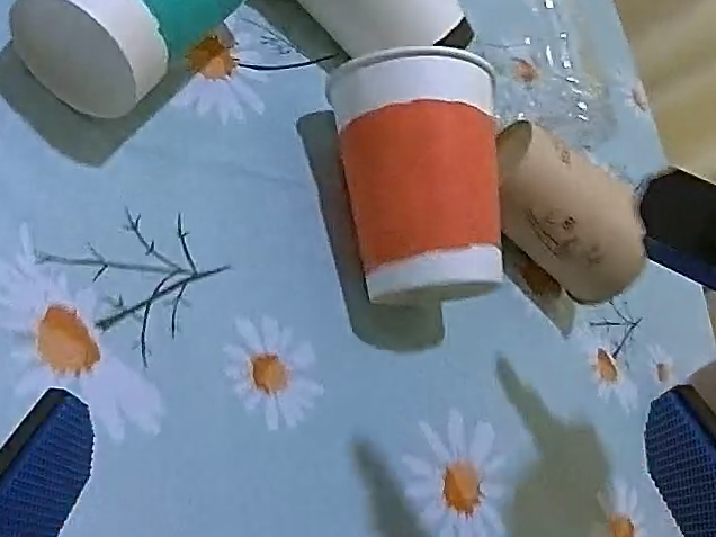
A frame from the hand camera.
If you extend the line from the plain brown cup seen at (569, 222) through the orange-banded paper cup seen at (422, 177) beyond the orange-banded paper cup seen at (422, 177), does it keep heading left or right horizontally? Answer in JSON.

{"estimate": "left"}

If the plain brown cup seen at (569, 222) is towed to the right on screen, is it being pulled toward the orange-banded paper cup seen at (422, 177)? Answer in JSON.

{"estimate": "no"}

